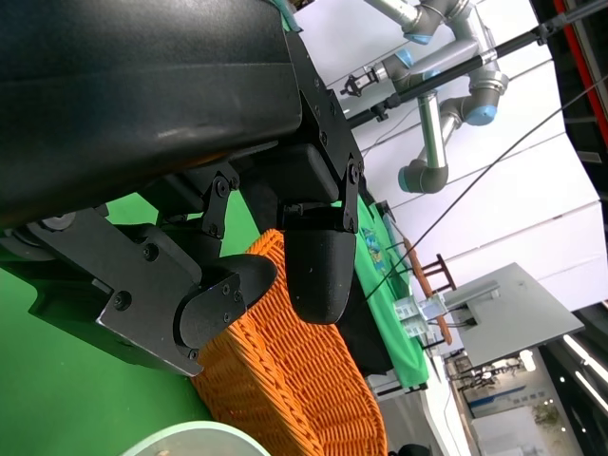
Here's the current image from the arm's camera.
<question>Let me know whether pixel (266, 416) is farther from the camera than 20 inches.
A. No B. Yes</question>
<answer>A</answer>
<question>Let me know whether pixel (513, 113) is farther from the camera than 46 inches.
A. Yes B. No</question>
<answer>A</answer>
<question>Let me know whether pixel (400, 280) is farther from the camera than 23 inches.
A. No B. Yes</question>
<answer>B</answer>
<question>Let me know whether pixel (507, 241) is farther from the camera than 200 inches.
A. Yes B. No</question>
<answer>B</answer>
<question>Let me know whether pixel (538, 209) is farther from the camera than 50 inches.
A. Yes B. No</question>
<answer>A</answer>
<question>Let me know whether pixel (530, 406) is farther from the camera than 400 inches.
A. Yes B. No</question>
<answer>B</answer>
